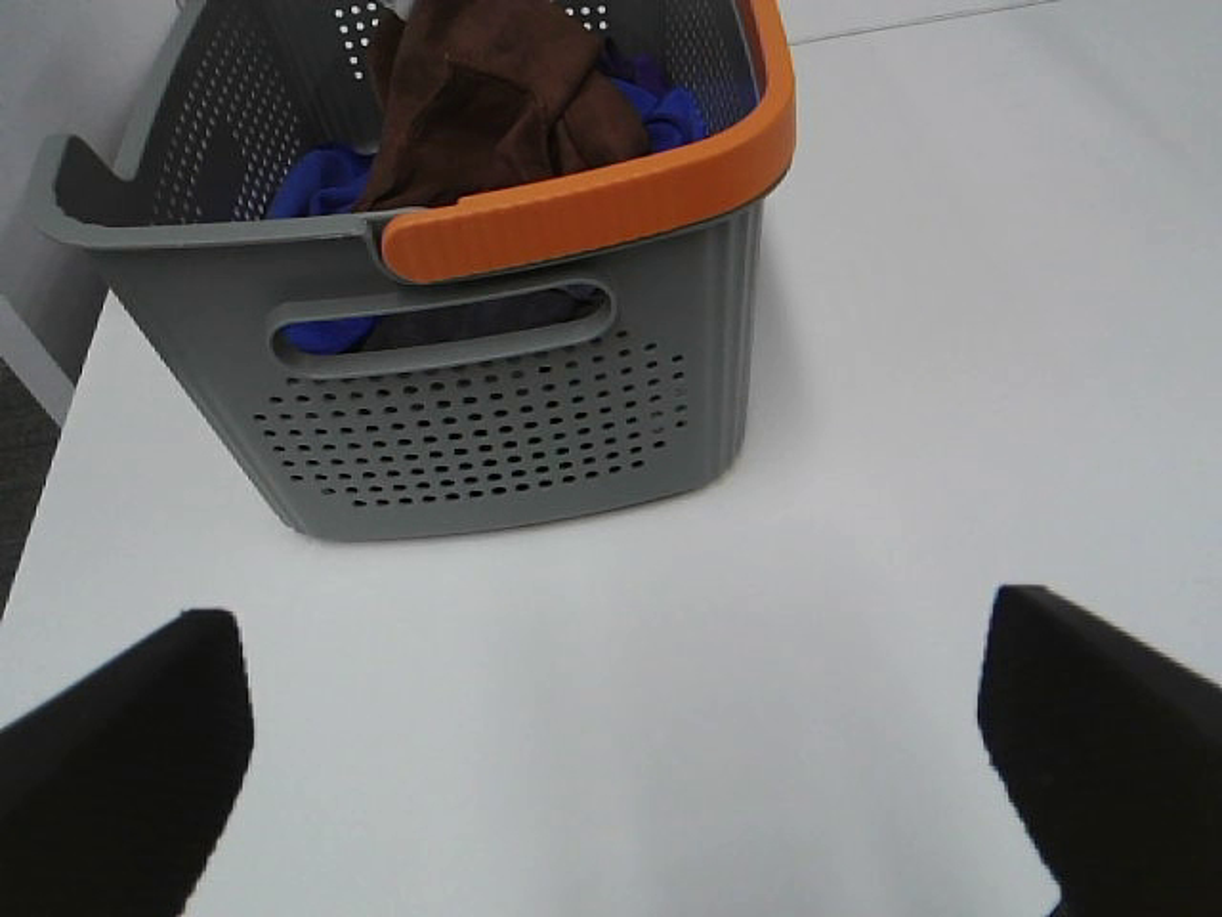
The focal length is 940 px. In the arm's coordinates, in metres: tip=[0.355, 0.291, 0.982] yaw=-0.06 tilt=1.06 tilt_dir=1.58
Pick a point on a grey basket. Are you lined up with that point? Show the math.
Grey basket: at (613, 409)
Spot straight below the gripper: below the picture
Offset right in the picture ~ -0.013 m
Offset up in the picture ~ 0.191 m
Picture right, in the arm's axes = (cos(yaw), sin(yaw)) = (cos(-0.06), sin(-0.06)) = (0.998, -0.060)
Picture up, in the arm's axes = (-sin(yaw), cos(yaw)) = (0.060, 0.998)
Move = offset right * picture right + offset up * picture up = -0.013 * (0.998, -0.060) + 0.191 * (0.060, 0.998) = (-0.002, 0.191) m
Target = tip + move = (0.355, 0.291) + (-0.002, 0.191) = (0.353, 0.482) m
Distance to move = sqrt((-0.002)**2 + 0.191**2) = 0.191 m
Lined up (within 0.02 m)? 0.191 >= 0.02, so no
